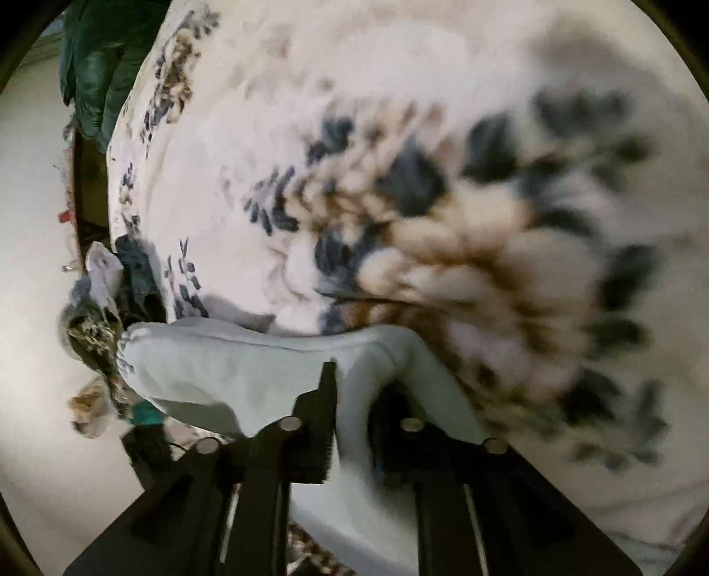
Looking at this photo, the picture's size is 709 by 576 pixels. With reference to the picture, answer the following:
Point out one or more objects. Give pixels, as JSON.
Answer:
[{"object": "pale floor", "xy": [35, 221]}, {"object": "pants", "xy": [231, 377]}, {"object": "floral blanket", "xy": [399, 132]}, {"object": "dark green garment", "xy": [92, 66]}]

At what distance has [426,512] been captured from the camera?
0.047 metres

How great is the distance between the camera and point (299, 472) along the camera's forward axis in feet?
0.207

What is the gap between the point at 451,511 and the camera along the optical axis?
4.5 centimetres
